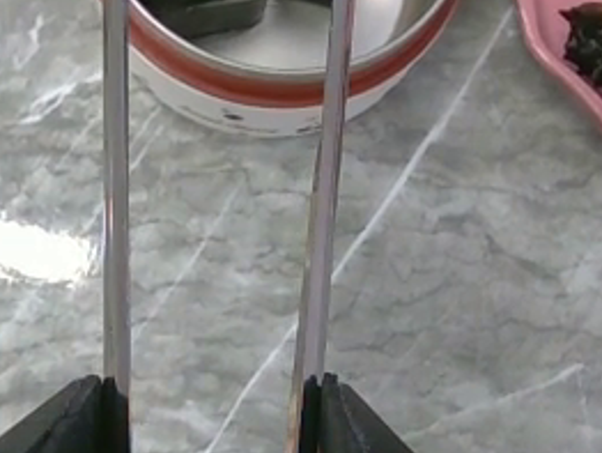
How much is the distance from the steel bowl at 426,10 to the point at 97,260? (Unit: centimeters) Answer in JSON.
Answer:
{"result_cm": 12.9}
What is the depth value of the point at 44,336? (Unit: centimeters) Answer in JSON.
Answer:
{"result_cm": 28.3}
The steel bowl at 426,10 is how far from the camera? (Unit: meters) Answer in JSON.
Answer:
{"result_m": 0.284}
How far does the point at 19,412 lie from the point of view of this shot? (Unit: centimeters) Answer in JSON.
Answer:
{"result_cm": 27.7}
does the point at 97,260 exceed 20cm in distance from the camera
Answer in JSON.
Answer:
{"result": true}
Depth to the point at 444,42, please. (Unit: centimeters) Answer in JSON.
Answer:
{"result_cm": 31.9}
